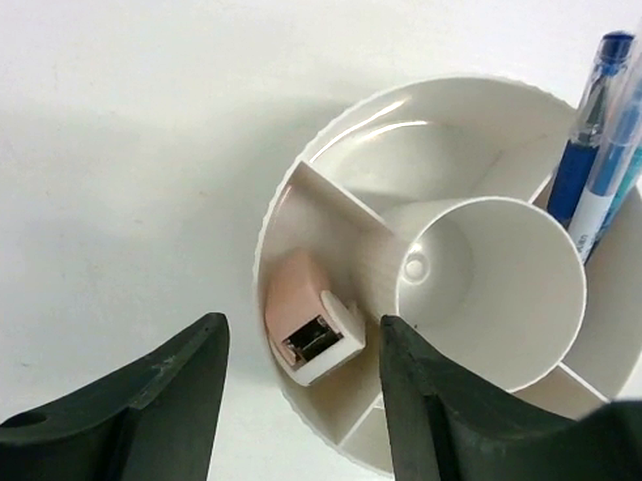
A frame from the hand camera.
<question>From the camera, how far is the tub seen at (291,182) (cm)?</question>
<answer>Roughly 17.7 centimeters.</answer>
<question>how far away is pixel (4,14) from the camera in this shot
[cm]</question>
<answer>Roughly 25.3 centimeters from the viewpoint.</answer>
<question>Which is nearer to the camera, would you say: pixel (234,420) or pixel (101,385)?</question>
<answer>Pixel (101,385), by the look of it.</answer>
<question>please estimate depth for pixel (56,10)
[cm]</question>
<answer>Pixel (56,10) sits about 25.4 centimeters away.</answer>
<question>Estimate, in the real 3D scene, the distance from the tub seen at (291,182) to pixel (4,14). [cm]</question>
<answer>That's roughly 18.7 centimeters.</answer>
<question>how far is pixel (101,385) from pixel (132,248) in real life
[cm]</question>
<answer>My estimate is 17.9 centimeters.</answer>
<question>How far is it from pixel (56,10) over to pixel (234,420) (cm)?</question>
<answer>Looks like 22.5 centimeters.</answer>
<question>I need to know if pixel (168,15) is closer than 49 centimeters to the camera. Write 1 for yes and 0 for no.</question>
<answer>1</answer>
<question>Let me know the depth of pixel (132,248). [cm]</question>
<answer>Approximately 26.1 centimeters.</answer>
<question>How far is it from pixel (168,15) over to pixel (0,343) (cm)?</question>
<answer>Approximately 18.7 centimeters.</answer>
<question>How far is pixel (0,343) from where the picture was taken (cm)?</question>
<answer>Roughly 25.8 centimeters from the viewpoint.</answer>
